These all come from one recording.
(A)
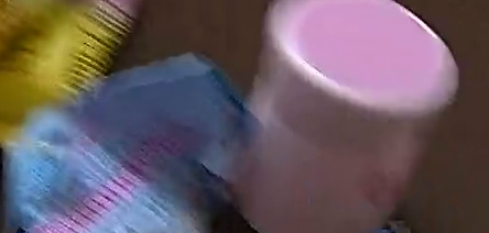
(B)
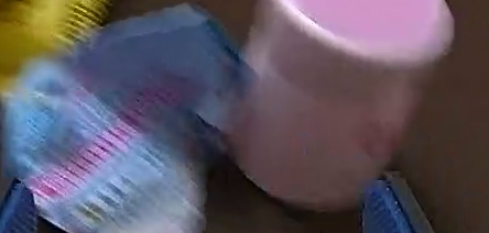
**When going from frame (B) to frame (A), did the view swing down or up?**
Up

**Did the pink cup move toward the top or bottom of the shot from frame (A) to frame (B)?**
Top

